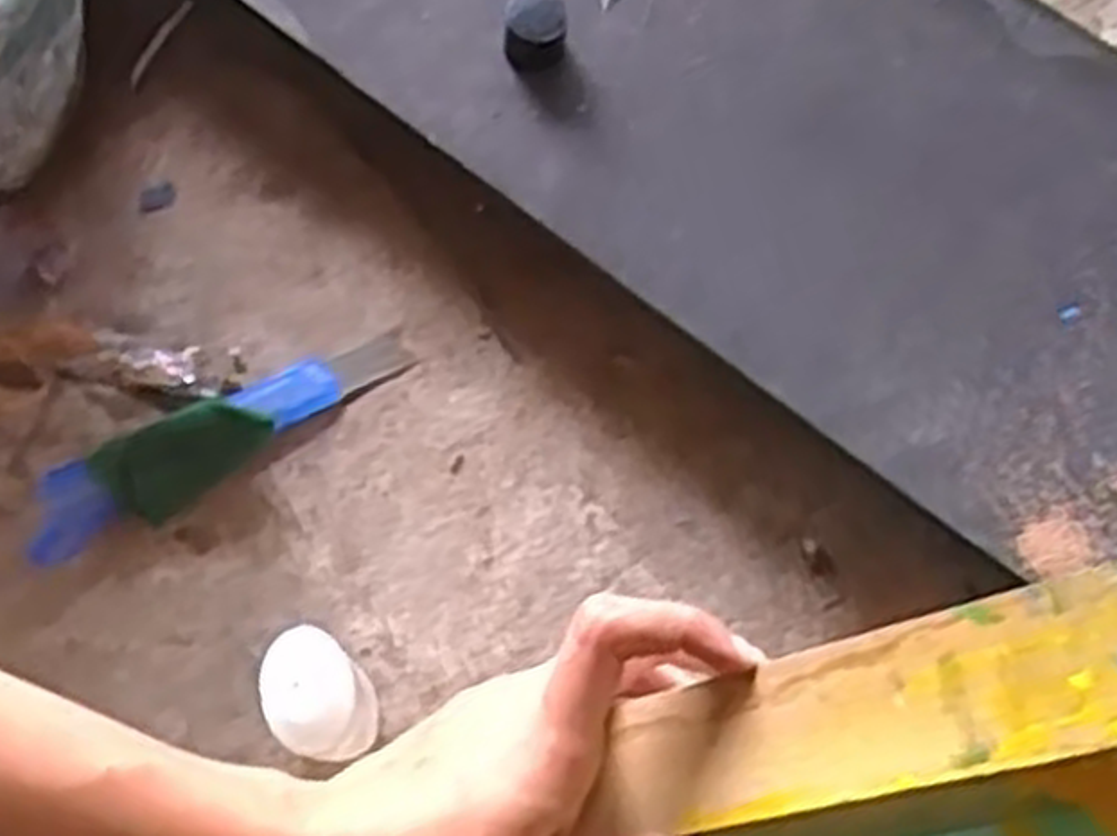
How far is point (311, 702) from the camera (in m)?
0.41
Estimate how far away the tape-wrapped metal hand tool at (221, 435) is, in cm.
52.6
